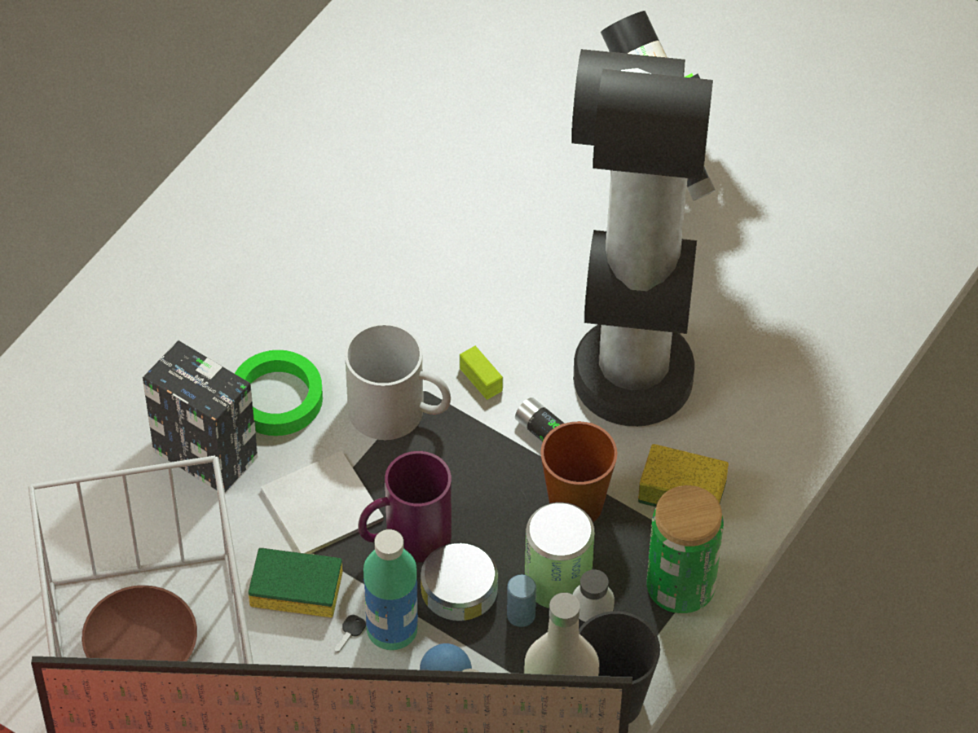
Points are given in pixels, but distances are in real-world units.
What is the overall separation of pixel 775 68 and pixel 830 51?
0.251 ft

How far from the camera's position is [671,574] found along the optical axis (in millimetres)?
3294

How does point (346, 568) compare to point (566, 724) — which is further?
point (346, 568)

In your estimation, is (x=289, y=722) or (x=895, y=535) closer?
(x=289, y=722)

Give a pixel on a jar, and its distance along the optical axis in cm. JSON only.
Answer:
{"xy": [685, 549], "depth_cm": 325.1}

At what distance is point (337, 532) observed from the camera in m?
3.411

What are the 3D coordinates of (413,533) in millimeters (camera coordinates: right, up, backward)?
(-83, -184, -3348)

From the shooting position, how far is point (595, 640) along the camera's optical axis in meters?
3.251

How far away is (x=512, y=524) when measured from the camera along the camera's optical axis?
3.427 metres

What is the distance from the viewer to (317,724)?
9.311ft

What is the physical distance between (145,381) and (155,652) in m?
0.300

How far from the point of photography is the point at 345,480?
11.326ft

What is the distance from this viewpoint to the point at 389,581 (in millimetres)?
3224

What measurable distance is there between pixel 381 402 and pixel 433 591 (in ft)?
0.778

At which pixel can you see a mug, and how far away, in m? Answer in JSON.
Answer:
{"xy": [415, 503], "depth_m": 3.425}

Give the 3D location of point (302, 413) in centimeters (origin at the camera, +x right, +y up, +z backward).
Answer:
(-21.4, -5.4, -348.6)

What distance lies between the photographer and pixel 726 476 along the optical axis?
11.296 feet

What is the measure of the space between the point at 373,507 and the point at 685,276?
1.397 ft
